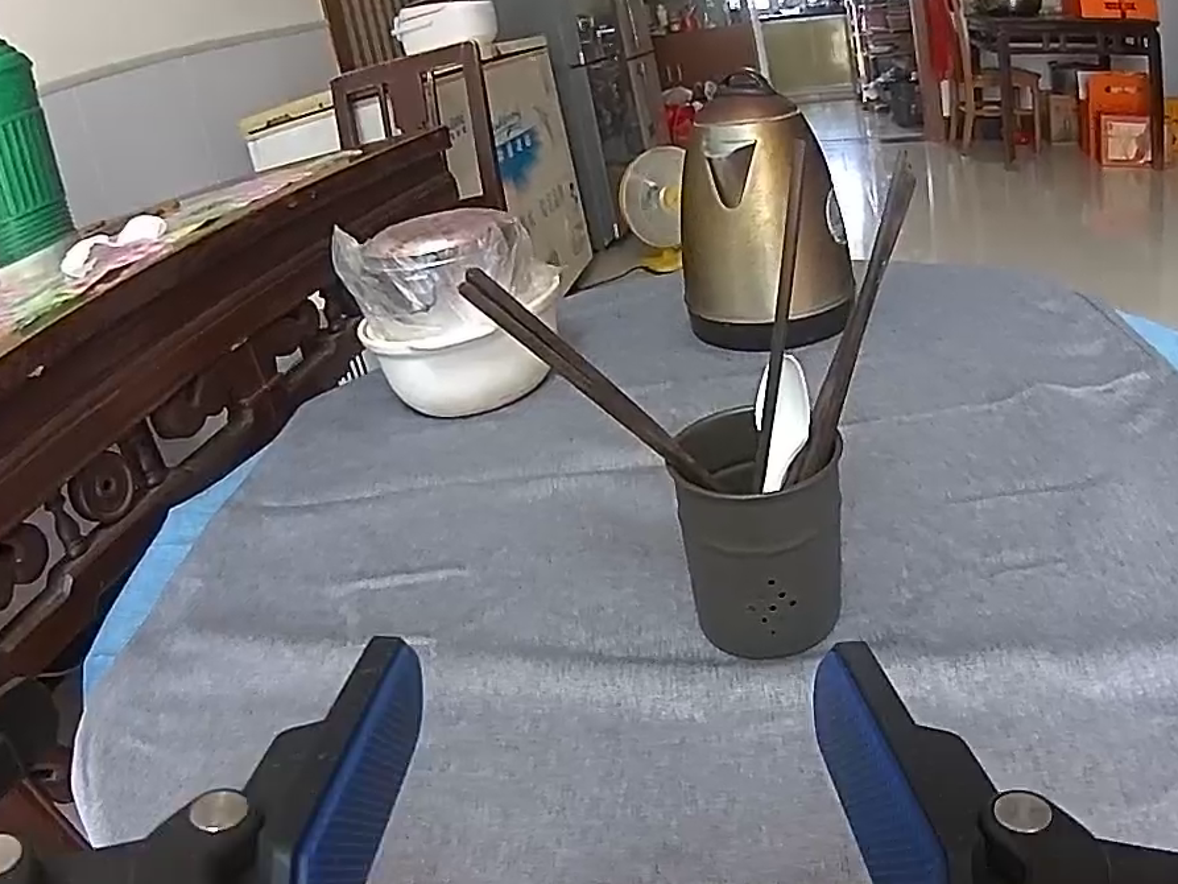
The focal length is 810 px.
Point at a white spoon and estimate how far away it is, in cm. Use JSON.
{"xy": [789, 420], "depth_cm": 37.2}
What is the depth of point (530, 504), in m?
0.55
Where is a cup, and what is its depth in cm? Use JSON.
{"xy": [767, 557], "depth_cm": 35.1}
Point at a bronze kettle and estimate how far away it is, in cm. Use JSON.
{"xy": [752, 135], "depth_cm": 62.1}
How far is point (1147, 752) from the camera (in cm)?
27.4
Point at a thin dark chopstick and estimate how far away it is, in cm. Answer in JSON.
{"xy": [480, 289], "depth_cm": 31.3}
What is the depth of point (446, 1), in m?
2.21
